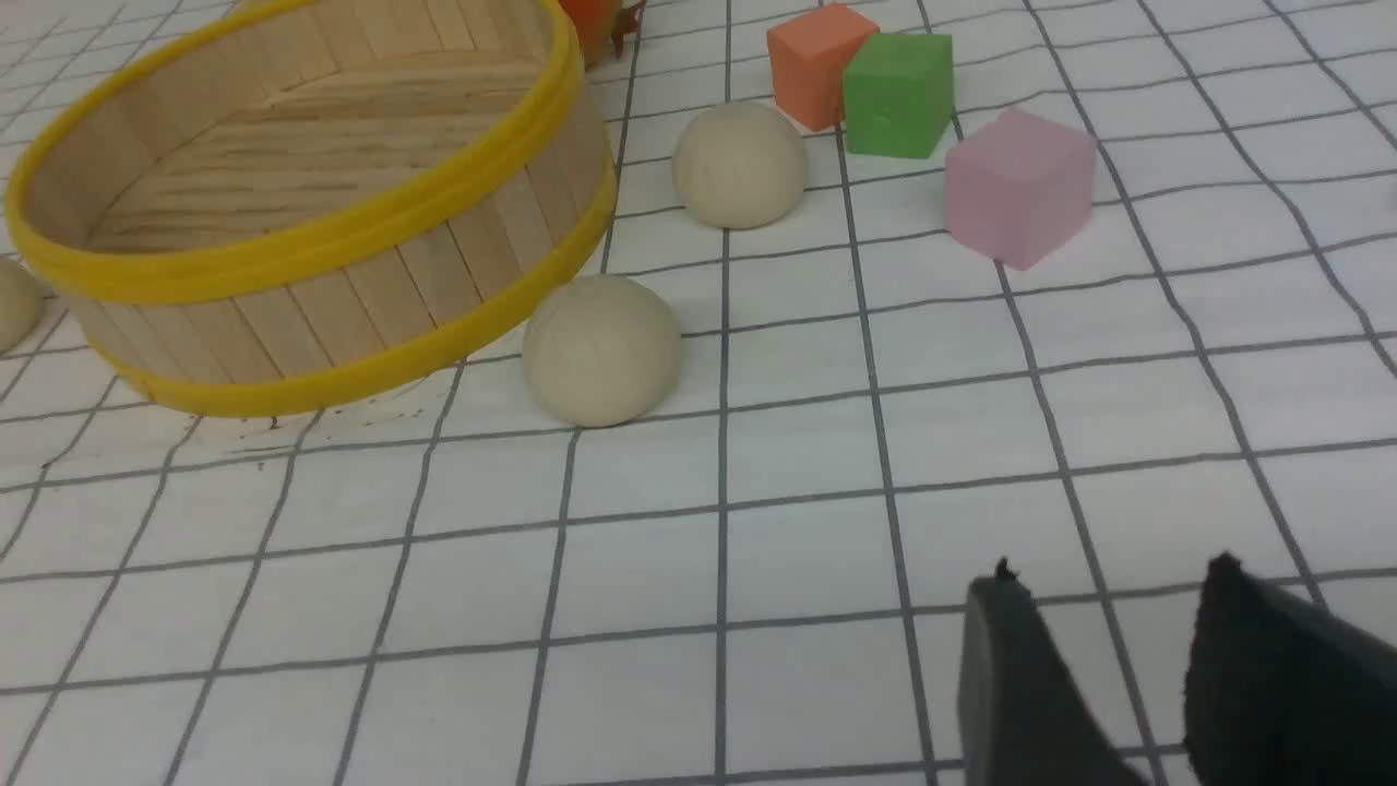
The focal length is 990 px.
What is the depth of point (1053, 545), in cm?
25.4
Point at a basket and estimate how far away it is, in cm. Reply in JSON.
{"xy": [326, 284], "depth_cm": 31.7}
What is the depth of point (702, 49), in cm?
49.1
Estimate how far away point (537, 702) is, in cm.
25.4
